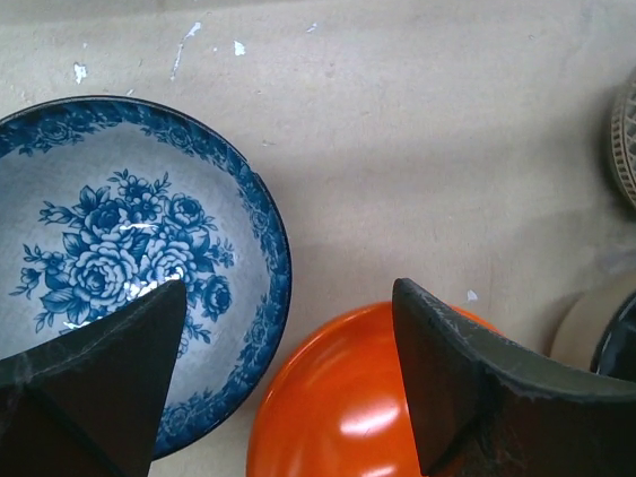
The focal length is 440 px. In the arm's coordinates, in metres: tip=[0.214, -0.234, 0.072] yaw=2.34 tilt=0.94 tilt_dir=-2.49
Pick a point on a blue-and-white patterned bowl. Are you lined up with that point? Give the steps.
Blue-and-white patterned bowl: pixel (85, 200)
Where the gripper would land if it went straight down: (288, 289)
Error right in the picture ≈ -0.077 m
Error up in the picture ≈ 0.033 m
Picture right, in the arm's axes = (cos(yaw), sin(yaw)) = (cos(2.34), sin(2.34)) = (-0.696, 0.718)
Picture up, in the arm's axes = (-sin(yaw), cos(yaw)) = (-0.718, -0.696)
Move = error right * picture right + error up * picture up = -0.077 * (-0.696, 0.718) + 0.033 * (-0.718, -0.696) = (0.030, -0.078) m
Target = tip + move = (0.214, -0.234) + (0.030, -0.078) = (0.244, -0.312) m
Length of the move = sqrt(0.030^2 + (-0.078)^2) = 0.084 m
Lined up (within 0.02 m)? 0.084 >= 0.02, so no
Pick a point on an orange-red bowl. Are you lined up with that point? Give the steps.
Orange-red bowl: pixel (333, 421)
Where the gripper would land if it went straight down: (288, 289)
Error right in the picture ≈ 0.022 m
Error up in the picture ≈ -0.056 m
Picture right, in the arm's axes = (cos(yaw), sin(yaw)) = (cos(2.34), sin(2.34)) = (-0.696, 0.718)
Picture up, in the arm's axes = (-sin(yaw), cos(yaw)) = (-0.718, -0.696)
Move = error right * picture right + error up * picture up = 0.022 * (-0.696, 0.718) + (-0.056) * (-0.718, -0.696) = (0.025, 0.055) m
Target = tip + move = (0.214, -0.234) + (0.025, 0.055) = (0.239, -0.179) m
Length of the move = sqrt(0.025^2 + 0.055^2) = 0.060 m
Lined up (within 0.02 m)? 0.060 >= 0.02, so no
